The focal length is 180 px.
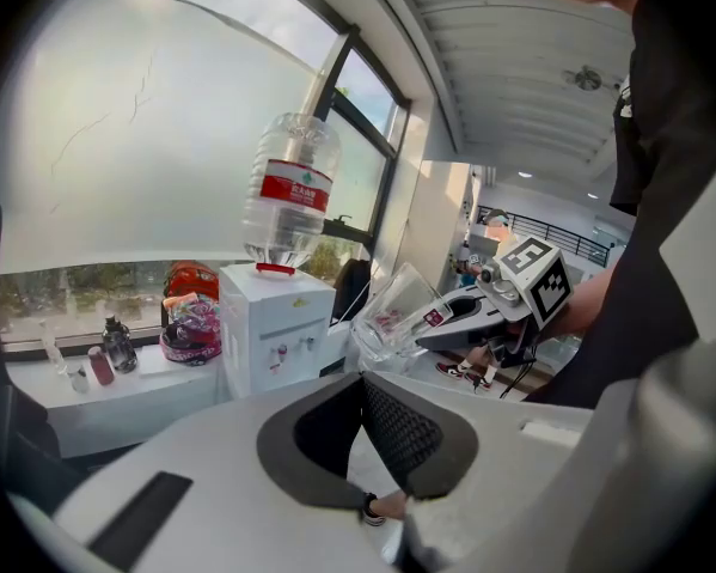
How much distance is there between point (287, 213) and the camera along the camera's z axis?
1.416 ft

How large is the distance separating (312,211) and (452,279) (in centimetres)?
176.8

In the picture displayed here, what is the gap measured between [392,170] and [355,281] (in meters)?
1.117

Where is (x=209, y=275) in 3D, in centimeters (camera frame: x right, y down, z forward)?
(-69.5, -4.5, 71.5)

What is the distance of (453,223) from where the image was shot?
1.269m

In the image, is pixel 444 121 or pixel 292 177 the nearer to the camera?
pixel 292 177

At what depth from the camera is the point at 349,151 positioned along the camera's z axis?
1.117 metres

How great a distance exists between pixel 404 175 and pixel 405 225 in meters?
0.482

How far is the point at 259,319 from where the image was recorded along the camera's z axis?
1.362 feet

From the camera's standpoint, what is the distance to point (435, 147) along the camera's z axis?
147.8 cm

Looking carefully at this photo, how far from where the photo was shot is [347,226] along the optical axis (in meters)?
1.379

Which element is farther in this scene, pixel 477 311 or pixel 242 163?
pixel 242 163

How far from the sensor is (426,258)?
56.19 inches

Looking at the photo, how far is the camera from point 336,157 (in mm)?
482

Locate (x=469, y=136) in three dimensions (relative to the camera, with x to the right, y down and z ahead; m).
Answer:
(1.590, -2.141, 1.866)

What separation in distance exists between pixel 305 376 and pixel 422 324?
644mm

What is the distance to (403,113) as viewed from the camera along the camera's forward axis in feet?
4.390

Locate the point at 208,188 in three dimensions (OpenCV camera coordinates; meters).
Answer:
(-0.710, -0.455, 0.647)

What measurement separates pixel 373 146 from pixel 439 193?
67.3 cm

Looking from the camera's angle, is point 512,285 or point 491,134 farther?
point 491,134

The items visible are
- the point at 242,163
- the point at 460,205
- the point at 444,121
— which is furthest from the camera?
the point at 444,121

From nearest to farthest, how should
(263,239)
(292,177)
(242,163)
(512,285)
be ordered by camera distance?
(512,285) < (292,177) < (263,239) < (242,163)

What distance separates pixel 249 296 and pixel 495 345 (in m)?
0.479
